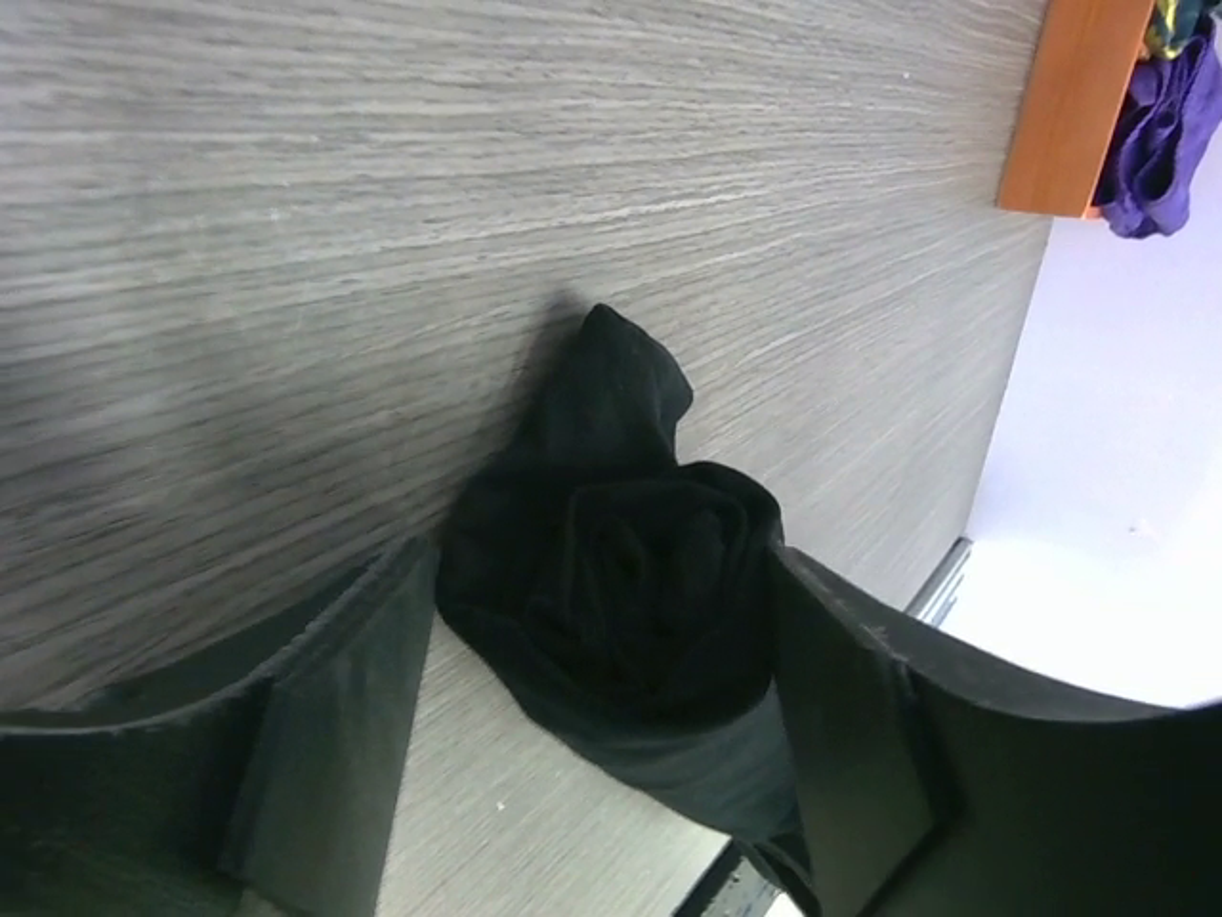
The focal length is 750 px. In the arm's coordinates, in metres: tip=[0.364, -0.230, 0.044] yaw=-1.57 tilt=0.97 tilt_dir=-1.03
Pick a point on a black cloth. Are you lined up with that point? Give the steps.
Black cloth: at (604, 568)
Where the gripper would land if lowered straight down: (596, 554)
Offset right in the image ≈ -0.003 m
Offset up in the image ≈ 0.000 m
Image right, in the arm's axes = (cos(yaw), sin(yaw)) = (cos(-1.57), sin(-1.57)) = (0.001, -1.000)
Image up, in the arm's axes = (-sin(yaw), cos(yaw)) = (1.000, 0.001)
Move = offset right × image right + offset up × image up = -0.003 × (0.001, -1.000) + 0.000 × (1.000, 0.001) = (0.000, 0.003) m
New position = tip + move = (0.364, -0.230) + (0.000, 0.003) = (0.364, -0.227) m
Length of the move = √(0.000² + 0.003²) = 0.003 m
Lined up (within 0.02 m)? 0.003 < 0.02, so yes
